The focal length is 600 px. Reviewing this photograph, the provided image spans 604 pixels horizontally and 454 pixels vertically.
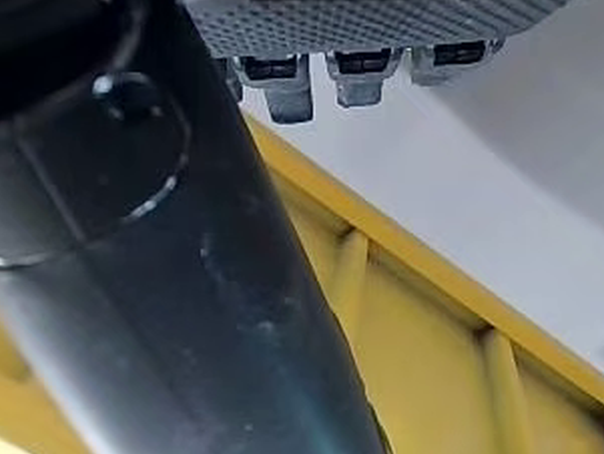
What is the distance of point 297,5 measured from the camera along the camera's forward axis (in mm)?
62

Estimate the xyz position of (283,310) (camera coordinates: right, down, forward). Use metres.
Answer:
(-0.002, 0.008, 0.060)

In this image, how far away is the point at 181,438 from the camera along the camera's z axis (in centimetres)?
6.2

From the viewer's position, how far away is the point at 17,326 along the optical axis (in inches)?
2.27

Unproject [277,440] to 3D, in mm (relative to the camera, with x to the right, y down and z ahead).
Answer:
(-3, 23, 64)

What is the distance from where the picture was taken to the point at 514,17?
67 mm

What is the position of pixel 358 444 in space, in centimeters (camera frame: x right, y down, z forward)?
(0.7, 2.5, 7.0)

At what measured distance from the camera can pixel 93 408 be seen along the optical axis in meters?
0.061

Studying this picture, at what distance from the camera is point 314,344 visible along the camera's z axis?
0.209 feet

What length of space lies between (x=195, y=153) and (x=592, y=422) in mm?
740

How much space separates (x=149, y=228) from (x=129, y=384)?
1.7cm

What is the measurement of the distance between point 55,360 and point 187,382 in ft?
0.043

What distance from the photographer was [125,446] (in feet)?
0.206

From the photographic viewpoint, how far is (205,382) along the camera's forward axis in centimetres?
5.9

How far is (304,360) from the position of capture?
0.205 feet
